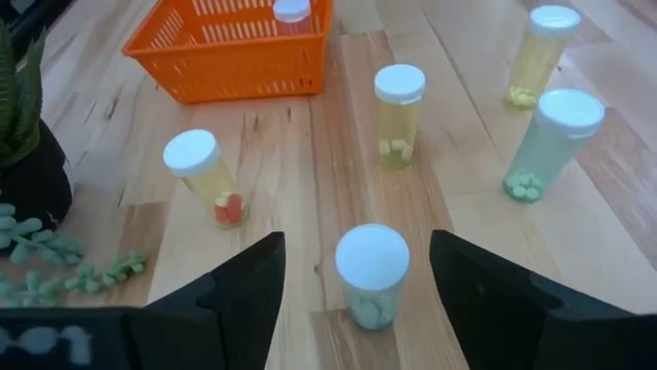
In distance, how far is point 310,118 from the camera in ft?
0.838

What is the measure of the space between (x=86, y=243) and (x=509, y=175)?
0.866 feet

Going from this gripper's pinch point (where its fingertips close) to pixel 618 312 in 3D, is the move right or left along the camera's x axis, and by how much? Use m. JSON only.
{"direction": "right", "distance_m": 0.039}

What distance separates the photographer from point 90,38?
1.257 feet

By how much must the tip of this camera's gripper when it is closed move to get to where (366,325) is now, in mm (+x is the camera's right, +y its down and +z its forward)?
(7, 44, 43)

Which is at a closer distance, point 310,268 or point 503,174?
point 310,268

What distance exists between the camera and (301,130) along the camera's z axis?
25.0 cm

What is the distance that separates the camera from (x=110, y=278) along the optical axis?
18.3cm

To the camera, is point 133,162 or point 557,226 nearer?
point 557,226

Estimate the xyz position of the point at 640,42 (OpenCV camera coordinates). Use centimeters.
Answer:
(24.9, -11.7, 26.5)

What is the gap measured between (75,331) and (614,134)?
28.2cm

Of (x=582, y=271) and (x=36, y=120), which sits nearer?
(x=582, y=271)

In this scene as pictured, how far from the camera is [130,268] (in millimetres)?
194

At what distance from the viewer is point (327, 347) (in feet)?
0.517

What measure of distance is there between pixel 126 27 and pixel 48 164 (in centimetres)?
27.3

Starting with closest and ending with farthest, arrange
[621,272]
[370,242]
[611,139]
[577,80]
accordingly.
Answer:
[370,242]
[621,272]
[611,139]
[577,80]

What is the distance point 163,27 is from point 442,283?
304 millimetres

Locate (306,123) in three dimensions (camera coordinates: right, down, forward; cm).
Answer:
(-1.9, -4.9, 25.3)

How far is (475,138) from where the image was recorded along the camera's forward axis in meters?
0.225

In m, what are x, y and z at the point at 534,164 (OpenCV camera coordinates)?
(0.106, -0.012, 0.171)

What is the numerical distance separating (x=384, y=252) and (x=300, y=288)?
0.075 metres

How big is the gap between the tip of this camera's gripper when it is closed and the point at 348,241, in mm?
13

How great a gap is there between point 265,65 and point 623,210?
242mm

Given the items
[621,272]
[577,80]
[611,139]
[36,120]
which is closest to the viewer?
[621,272]

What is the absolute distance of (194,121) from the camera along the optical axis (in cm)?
27.0

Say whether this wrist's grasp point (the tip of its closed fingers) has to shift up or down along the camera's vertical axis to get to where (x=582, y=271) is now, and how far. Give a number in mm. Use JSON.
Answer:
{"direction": "down", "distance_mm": 23}

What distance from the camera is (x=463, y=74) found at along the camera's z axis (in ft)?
0.877
